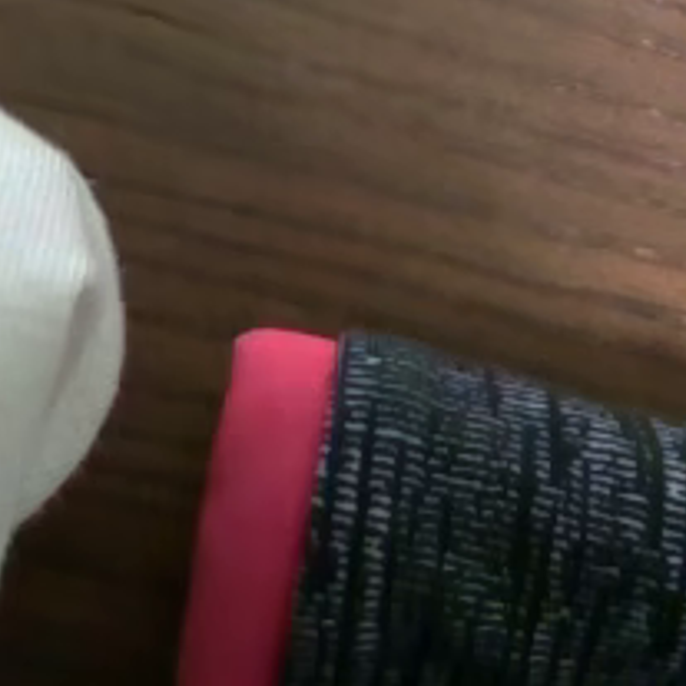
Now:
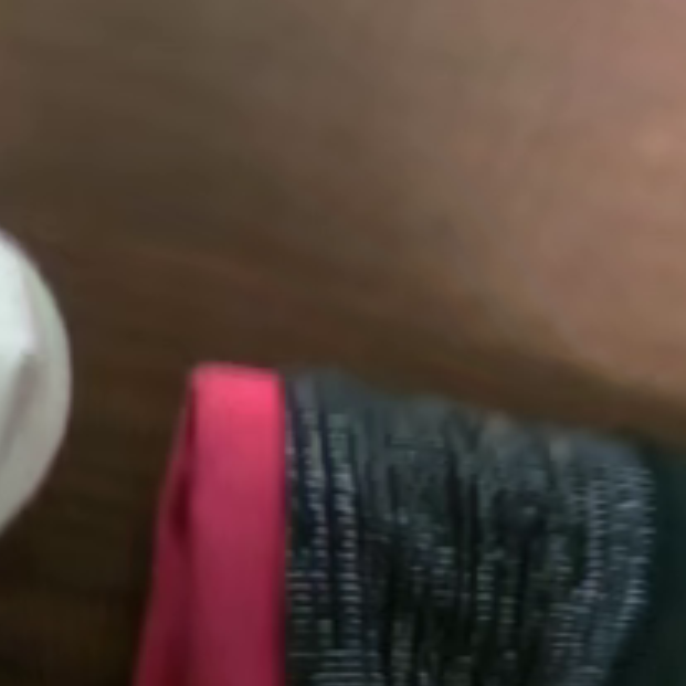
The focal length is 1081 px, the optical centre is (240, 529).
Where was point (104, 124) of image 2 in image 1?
[161, 30]
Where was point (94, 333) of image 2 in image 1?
[149, 274]
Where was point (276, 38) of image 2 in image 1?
out of view
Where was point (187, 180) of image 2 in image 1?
[258, 96]
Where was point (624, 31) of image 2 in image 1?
out of view
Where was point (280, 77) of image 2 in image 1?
out of view
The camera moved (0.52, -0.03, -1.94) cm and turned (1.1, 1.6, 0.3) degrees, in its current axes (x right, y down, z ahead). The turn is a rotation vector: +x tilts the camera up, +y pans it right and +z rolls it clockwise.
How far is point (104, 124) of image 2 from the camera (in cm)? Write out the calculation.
Same point in image 1: (161, 30)
Lens distortion: small
Without the rotation = (161, 30) rotated by (-1.1, -1.6, -0.3) degrees = (129, 54)
Disparity in y = 54 − 124 = -70 px
Pixels from centre = 54 − 529 = -475 px
Depth = (focal length × move down − pixels from centre × move ahead) / disparity = (1081 × (-0.03) − (-475) × (-1.94)) / (-70) = (-32.43 − 921.5) / (-70) = -953.93 / (-70) = 13.6 cm
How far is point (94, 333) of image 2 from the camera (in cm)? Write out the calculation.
Same point in image 1: (149, 274)
Lens distortion: small
Without the rotation = (149, 274) rotated by (-1.1, -1.6, -0.3) degrees = (118, 296)
Disparity in y = 296 − 333 = -37 px
Pixels from centre = 296 − 529 = -233 px
Depth = (focal length × move down − pixels from centre × move ahead) / disparity = (1081 × (-0.03) − (-233) × (-1.94)) / (-37) = (-32.43 − 452.02) / (-37) = -484.45 / (-37) = 13.1 cm
